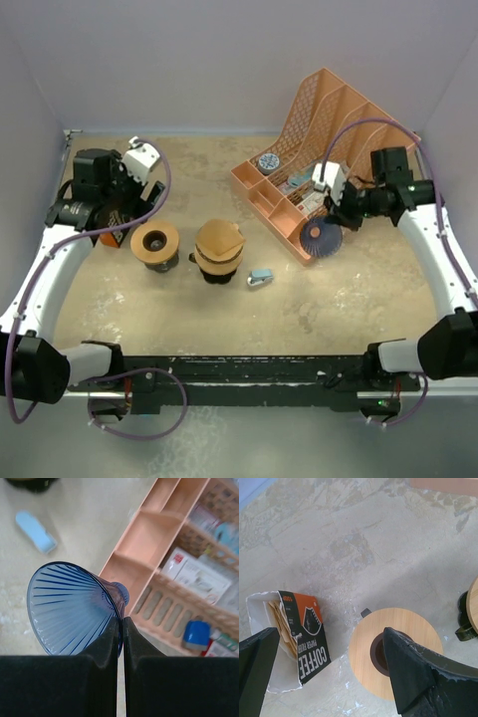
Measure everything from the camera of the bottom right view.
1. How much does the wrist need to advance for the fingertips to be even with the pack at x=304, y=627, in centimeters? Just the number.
9.0
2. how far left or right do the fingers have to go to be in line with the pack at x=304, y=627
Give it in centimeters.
4.5 left
